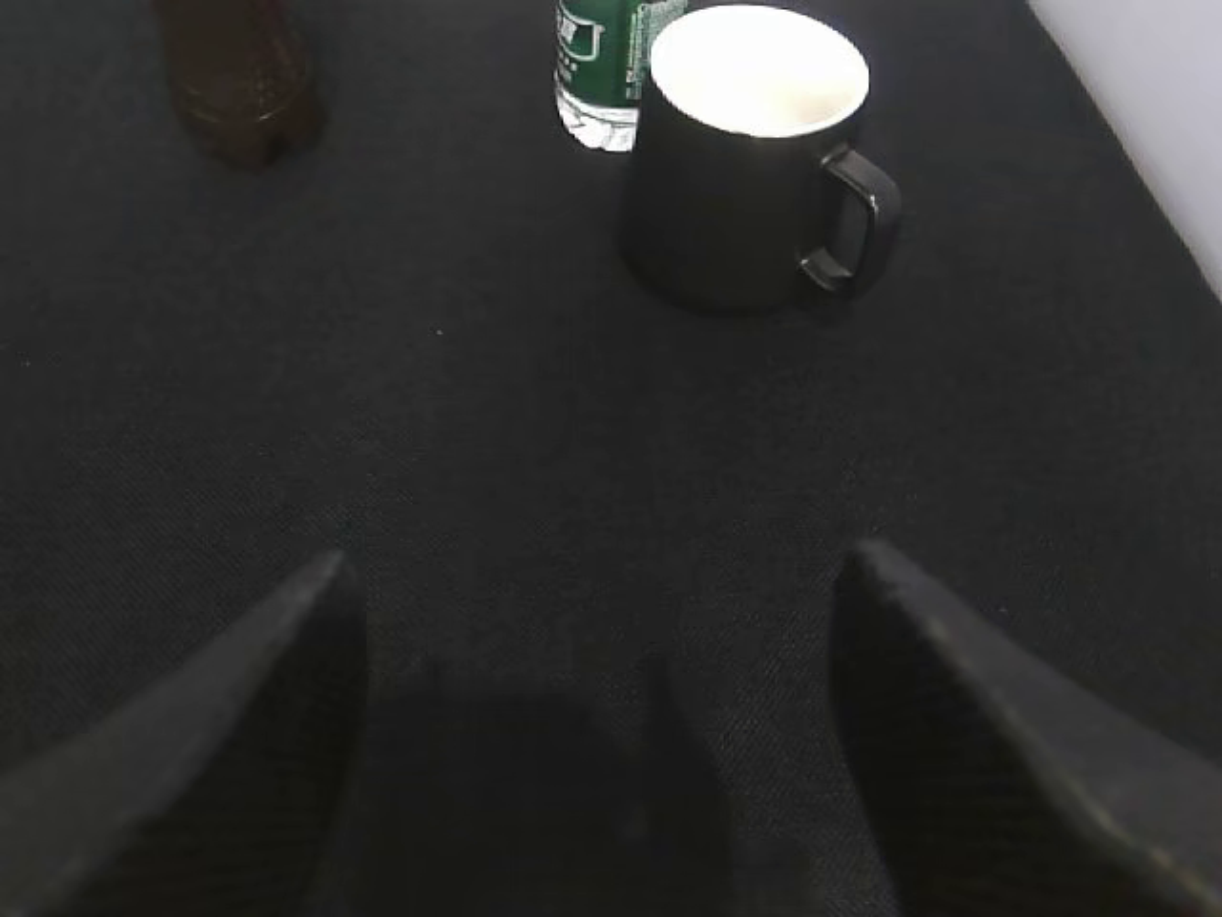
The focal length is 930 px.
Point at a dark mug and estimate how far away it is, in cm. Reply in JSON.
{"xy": [745, 170], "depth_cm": 29.9}
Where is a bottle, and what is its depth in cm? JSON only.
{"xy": [239, 71], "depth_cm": 35.7}
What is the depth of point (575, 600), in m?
0.271
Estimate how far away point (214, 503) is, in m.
0.287
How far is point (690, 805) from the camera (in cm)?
23.9
